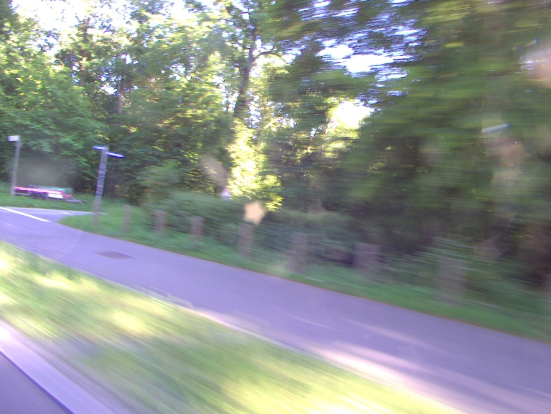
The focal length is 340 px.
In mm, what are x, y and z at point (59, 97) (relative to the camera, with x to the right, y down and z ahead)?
(-13425, -6535, 22137)

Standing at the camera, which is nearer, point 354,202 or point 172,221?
point 354,202

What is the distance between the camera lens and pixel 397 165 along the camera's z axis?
23.1 feet

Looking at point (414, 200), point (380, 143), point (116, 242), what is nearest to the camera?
point (414, 200)

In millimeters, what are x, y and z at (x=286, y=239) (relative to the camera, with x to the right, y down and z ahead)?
(292, 837, 9114)

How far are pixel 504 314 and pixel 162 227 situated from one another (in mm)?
8785

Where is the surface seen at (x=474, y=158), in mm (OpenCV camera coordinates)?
(3274, -764, 5437)

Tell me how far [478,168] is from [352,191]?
2.38 meters

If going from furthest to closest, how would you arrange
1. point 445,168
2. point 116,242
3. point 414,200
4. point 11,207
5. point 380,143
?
point 11,207
point 116,242
point 380,143
point 414,200
point 445,168

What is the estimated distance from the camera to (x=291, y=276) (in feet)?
24.2

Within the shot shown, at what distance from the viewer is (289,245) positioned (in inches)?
365

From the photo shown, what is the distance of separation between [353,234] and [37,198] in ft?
64.1

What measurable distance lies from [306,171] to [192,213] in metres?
3.84

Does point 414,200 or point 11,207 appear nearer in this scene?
point 414,200

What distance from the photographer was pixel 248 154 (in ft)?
120

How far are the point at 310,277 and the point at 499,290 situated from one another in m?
4.25

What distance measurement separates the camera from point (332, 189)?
9.52 m

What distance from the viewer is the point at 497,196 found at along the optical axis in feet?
16.9

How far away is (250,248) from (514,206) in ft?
20.3

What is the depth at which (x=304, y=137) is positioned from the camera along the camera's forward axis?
921cm

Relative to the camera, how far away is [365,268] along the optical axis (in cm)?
670

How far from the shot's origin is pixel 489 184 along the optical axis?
17.7 ft

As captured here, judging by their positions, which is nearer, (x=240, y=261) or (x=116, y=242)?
(x=240, y=261)
